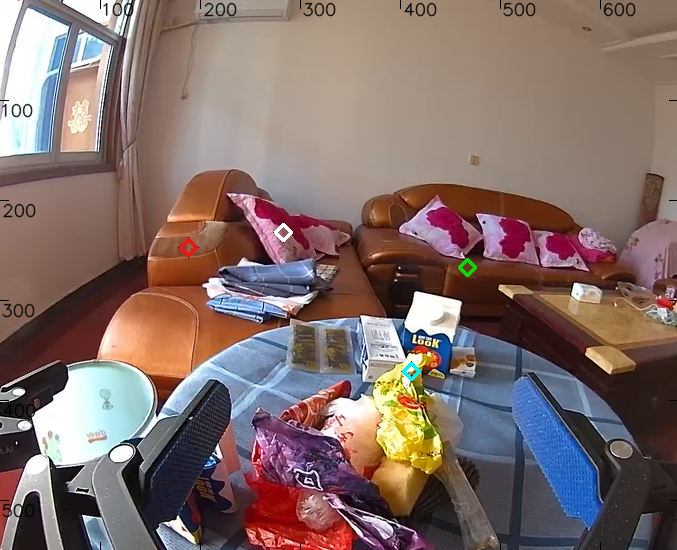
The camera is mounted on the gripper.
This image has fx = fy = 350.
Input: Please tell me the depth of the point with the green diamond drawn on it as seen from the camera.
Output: 2.01 m
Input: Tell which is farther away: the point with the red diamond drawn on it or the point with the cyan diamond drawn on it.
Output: the point with the red diamond drawn on it
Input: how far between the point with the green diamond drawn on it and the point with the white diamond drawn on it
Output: 1.11 m
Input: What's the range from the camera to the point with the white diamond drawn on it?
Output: 1.69 m
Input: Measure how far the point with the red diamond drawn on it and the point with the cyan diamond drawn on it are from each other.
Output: 1.28 m
